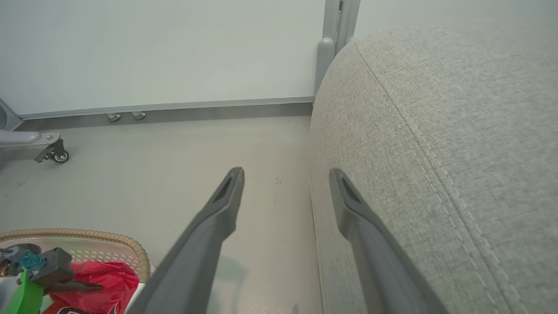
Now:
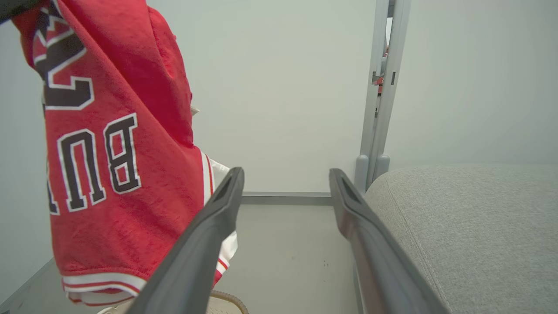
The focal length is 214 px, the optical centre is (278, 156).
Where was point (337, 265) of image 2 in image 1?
[290, 181]
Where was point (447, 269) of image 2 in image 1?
[481, 166]
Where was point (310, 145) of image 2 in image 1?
[251, 23]
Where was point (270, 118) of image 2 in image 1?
out of view
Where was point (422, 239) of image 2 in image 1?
[419, 116]
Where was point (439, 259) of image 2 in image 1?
[458, 147]
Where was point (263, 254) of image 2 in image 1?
[199, 177]
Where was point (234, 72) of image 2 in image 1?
out of view
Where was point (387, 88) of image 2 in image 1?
out of view
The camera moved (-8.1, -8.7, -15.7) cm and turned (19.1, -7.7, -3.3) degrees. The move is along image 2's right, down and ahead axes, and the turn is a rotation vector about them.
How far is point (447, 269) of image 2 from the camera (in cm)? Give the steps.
In image 1: (481, 166)
Lens distortion: too large to triangulate
Depth ≈ 23.8 cm
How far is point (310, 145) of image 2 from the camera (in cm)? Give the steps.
In image 1: (251, 23)
Lens distortion: small
Without the rotation = (251, 23) rotated by (-19.1, 7.7, 3.3) degrees = (287, 108)
Disparity in y = 108 − 145 = -37 px
Pixels from centre = 108 − 156 = -48 px
Depth = (focal length × move down − pixels from centre × move ahead) / disparity = (214 × (-8.7) − (-48) × (-15.7)) / (-37) = (-1861.8 − 753.6) / (-37) = -2615.4 / (-37) = 70.7 cm
